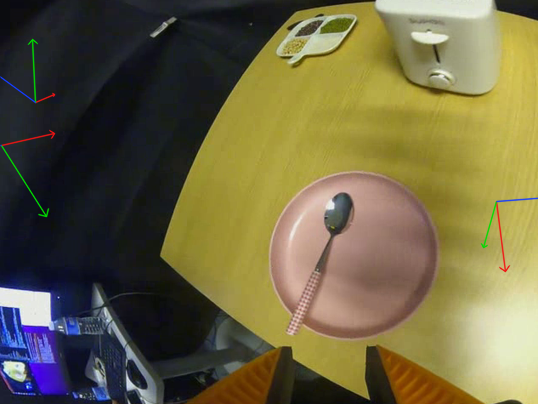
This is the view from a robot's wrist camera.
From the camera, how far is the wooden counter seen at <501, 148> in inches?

9.5

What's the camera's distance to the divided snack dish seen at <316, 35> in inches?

19.6

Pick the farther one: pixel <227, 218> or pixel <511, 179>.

pixel <227, 218>

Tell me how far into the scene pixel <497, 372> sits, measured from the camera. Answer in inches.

6.4

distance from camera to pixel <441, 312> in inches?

9.3

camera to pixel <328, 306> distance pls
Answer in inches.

12.4

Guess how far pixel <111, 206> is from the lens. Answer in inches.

33.7

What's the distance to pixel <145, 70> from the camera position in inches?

31.2

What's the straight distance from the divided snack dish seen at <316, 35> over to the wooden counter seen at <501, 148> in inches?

18.2

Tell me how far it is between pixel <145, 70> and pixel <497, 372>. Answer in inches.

46.6

